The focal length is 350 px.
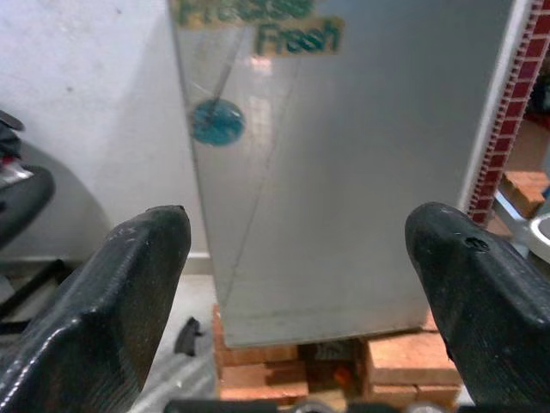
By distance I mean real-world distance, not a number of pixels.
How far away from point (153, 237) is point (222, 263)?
0.551 m

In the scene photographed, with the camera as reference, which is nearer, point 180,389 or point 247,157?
point 247,157

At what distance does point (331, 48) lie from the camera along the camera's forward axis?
45.0 centimetres

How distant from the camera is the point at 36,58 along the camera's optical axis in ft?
2.853

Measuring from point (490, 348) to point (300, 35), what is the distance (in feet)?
1.455

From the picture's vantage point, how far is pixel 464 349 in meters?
0.075

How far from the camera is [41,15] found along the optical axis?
826 mm

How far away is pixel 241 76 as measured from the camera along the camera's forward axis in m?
0.455

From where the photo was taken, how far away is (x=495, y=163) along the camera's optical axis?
100.1 centimetres

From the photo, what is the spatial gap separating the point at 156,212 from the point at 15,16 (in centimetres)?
105.1

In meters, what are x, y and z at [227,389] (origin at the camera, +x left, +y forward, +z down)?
(0.124, 0.828, 0.436)

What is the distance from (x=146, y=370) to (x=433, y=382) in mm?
842

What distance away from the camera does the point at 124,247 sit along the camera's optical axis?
0.072 metres

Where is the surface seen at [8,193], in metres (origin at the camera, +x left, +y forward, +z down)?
(0.649, 0.824, -0.033)

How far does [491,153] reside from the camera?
0.986 meters

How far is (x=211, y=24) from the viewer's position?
422mm

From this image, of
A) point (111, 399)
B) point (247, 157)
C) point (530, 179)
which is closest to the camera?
point (111, 399)

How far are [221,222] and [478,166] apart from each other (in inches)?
32.70

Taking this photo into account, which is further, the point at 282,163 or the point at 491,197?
the point at 491,197

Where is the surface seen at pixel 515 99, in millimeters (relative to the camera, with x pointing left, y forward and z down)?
(-623, 912, -283)

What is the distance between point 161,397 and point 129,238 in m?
0.976

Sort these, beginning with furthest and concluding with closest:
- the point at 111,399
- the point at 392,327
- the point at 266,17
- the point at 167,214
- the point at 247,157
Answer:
the point at 392,327, the point at 247,157, the point at 266,17, the point at 167,214, the point at 111,399

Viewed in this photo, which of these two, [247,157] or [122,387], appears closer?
[122,387]
